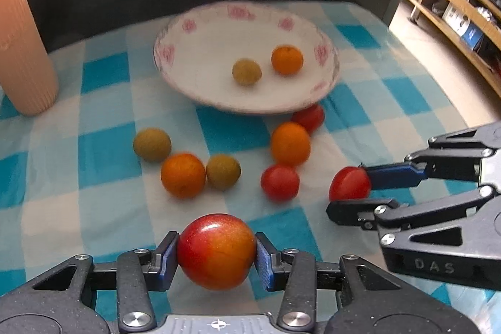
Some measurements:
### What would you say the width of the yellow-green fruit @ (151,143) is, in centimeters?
3.0 centimeters, roughly.

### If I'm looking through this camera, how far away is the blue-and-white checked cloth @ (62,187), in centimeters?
Roughly 20.2 centimeters from the viewpoint.

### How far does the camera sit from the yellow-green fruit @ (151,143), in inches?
It's roughly 7.9 inches from the lens.

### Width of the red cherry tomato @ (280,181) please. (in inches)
roughly 1.1 inches

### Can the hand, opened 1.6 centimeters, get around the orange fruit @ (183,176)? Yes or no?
no

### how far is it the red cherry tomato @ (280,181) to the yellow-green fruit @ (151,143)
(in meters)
Estimated: 0.100 meters.

